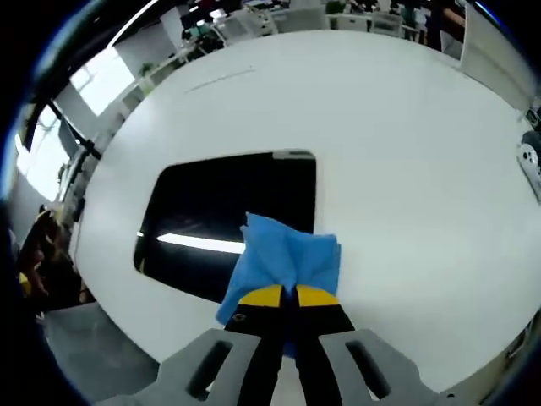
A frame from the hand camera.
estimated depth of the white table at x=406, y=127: 0.174 m
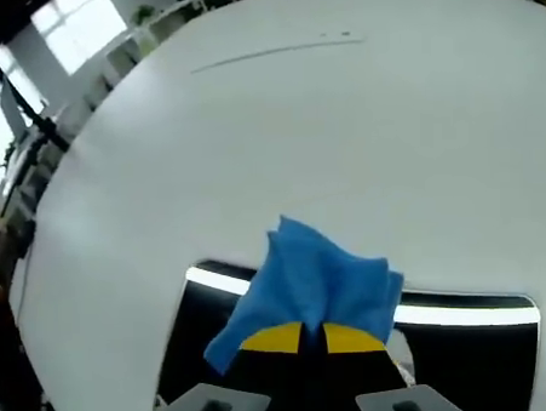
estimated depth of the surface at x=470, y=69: 0.189 m
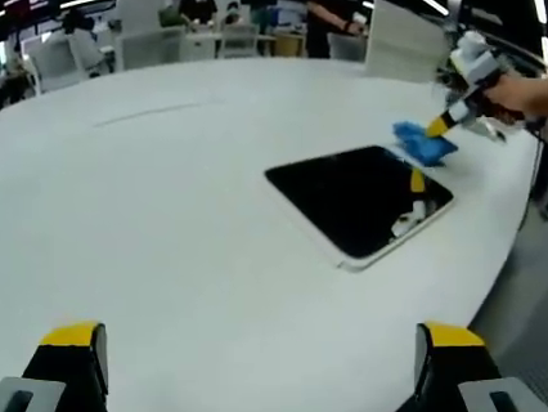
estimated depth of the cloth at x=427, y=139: 0.405 m
